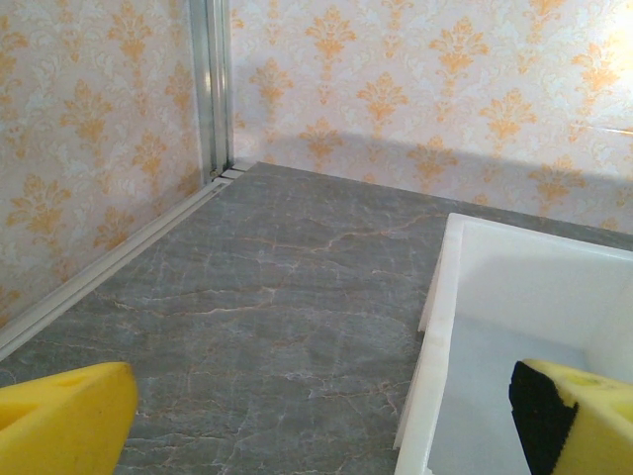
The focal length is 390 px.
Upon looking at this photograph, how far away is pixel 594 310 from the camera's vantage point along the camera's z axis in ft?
0.804

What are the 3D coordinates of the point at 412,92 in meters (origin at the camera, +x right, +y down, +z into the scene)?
(0.117, -0.169, 0.449)

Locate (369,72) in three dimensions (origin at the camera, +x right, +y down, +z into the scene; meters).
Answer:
(0.067, -0.193, 0.453)

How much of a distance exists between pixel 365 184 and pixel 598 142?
10.02 inches

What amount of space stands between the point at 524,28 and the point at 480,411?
1.215 ft

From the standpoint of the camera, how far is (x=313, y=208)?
421 millimetres

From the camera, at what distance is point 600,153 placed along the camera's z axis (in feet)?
1.373

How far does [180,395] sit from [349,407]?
3.79 inches

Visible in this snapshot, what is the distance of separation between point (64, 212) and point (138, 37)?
0.186m

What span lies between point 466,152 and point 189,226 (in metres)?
0.327

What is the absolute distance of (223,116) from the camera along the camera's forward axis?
1.716 feet

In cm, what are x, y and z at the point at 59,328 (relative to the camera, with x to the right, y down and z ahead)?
(-16.7, 5.9, 25.5)

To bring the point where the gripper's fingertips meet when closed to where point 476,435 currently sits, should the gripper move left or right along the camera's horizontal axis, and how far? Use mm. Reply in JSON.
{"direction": "right", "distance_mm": 87}

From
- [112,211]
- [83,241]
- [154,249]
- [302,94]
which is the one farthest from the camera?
[302,94]

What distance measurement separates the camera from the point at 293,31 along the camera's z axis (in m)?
0.457

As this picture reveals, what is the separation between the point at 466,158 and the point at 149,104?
0.367 m

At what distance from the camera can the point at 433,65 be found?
1.406ft

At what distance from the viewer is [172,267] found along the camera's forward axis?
0.318 meters

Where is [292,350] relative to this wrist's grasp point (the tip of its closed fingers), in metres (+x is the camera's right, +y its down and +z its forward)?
(-0.014, 0.038, 0.159)

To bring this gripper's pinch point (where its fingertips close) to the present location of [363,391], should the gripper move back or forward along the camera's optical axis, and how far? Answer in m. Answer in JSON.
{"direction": "forward", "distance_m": 0.136}

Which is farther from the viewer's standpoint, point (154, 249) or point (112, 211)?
point (112, 211)

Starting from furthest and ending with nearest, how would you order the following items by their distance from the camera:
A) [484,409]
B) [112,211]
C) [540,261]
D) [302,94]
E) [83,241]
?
[302,94], [112,211], [83,241], [540,261], [484,409]

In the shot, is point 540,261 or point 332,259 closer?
point 540,261

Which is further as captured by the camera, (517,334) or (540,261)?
(517,334)

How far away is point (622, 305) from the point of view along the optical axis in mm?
232

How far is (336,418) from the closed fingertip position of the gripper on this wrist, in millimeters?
137

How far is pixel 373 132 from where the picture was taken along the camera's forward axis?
0.485 meters
